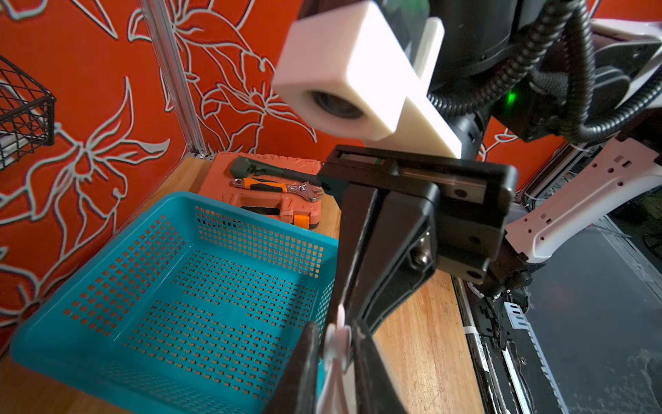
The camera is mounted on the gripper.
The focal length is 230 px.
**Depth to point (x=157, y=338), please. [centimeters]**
36.0

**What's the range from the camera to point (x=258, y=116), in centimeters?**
63.5

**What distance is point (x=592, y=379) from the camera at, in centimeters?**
41.8

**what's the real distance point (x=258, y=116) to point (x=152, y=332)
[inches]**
19.6

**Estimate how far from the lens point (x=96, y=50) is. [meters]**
0.397

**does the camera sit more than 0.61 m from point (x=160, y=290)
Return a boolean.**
false

